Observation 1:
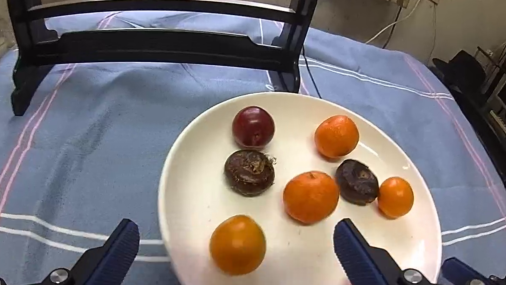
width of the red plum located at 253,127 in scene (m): 0.039
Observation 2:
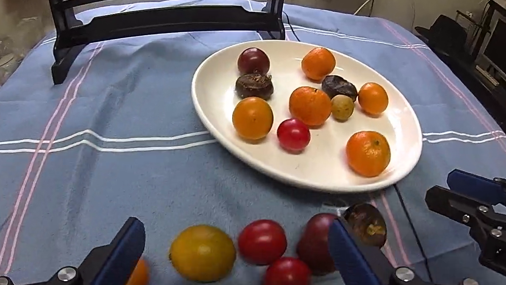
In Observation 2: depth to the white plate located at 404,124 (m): 0.257
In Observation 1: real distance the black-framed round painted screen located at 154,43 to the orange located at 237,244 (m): 0.246
